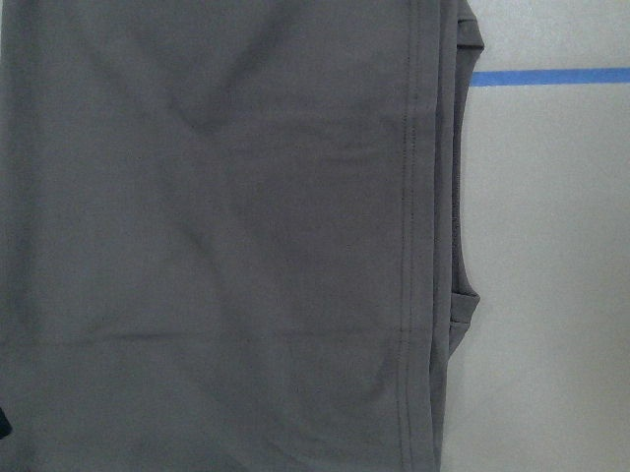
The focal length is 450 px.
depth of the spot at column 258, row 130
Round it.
About 33 cm
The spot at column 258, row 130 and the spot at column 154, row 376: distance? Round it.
About 19 cm
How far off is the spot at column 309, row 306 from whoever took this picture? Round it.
About 31 cm
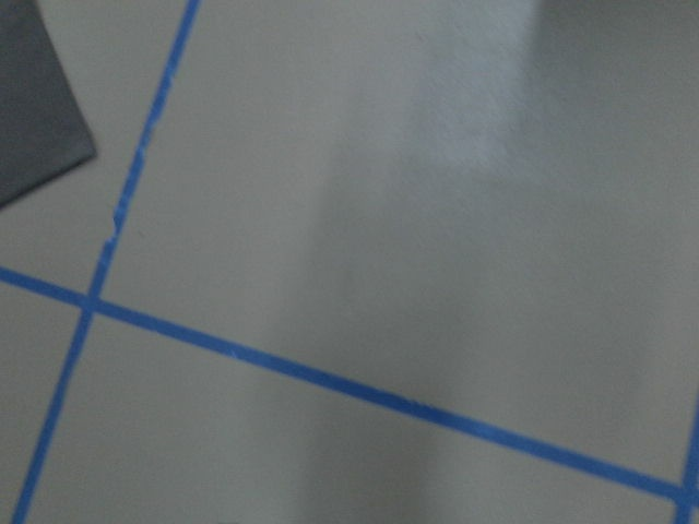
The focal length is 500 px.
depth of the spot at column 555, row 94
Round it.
About 35 cm
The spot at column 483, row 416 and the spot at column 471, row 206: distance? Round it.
About 14 cm
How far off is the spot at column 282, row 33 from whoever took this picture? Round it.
About 38 cm
